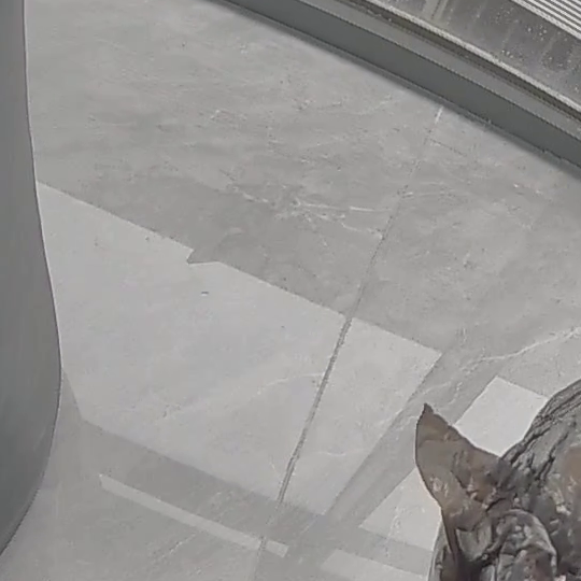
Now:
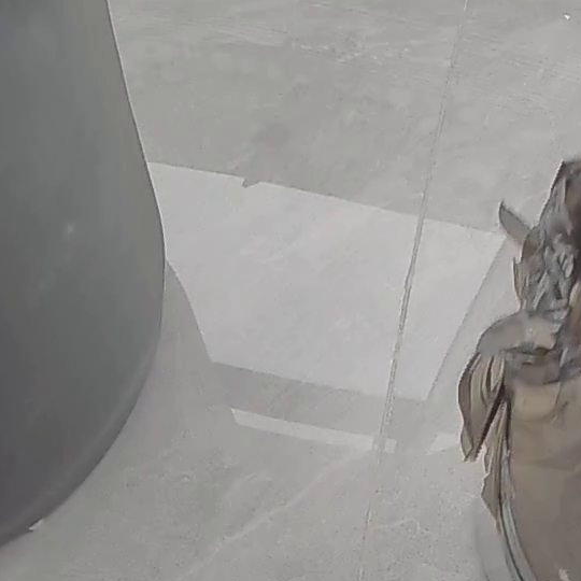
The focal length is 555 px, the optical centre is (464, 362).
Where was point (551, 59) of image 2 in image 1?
[481, 244]
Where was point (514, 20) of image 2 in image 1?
[455, 198]
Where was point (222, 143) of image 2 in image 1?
[143, 286]
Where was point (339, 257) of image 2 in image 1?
[229, 429]
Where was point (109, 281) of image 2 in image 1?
out of view
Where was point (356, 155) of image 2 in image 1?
[269, 323]
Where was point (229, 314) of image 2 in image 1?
[113, 470]
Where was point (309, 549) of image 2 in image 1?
out of view
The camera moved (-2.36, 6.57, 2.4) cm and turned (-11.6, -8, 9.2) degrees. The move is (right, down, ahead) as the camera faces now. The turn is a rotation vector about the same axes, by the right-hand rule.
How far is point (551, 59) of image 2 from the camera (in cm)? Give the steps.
Same point in image 1: (481, 244)
Lens distortion: too large to triangulate
Depth: about 57.0 cm
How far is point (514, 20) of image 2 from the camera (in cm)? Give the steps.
Same point in image 1: (455, 198)
Lens distortion: too large to triangulate
Depth: about 59.0 cm
